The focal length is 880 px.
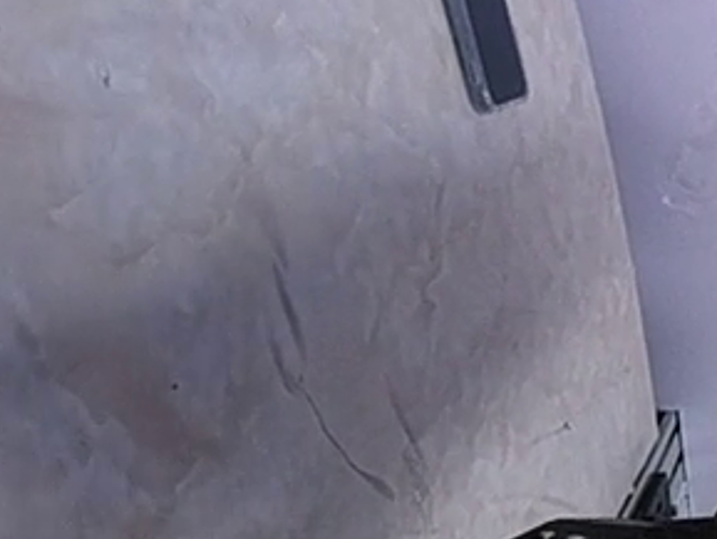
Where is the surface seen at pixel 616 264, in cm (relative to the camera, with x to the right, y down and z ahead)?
(19.8, -0.3, 65.5)

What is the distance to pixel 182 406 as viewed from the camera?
231 millimetres

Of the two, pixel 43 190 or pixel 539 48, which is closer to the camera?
pixel 43 190

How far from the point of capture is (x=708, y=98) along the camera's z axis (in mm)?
723

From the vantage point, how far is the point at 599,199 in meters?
0.640

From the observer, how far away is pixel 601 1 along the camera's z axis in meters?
0.751

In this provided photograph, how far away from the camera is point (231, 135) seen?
0.267 metres

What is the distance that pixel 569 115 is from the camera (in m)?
0.607

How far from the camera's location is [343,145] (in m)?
0.325

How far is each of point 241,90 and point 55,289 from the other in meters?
0.102

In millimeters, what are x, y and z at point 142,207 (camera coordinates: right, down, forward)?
(-57, -16, 228)

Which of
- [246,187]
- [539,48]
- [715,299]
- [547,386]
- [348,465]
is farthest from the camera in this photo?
[715,299]

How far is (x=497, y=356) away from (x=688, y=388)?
43.3cm

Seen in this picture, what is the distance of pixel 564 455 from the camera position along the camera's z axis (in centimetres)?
49.0

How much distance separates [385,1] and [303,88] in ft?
0.311

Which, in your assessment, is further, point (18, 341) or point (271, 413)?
point (271, 413)

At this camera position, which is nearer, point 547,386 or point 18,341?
point 18,341

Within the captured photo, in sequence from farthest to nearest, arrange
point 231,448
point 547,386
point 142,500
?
point 547,386
point 231,448
point 142,500

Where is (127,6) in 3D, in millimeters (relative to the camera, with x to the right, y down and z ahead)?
(-64, -73, 232)

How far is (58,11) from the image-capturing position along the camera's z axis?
0.209 m

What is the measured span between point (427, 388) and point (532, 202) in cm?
18.2

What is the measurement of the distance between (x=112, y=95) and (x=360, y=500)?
0.534ft

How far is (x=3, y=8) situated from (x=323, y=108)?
0.142 metres
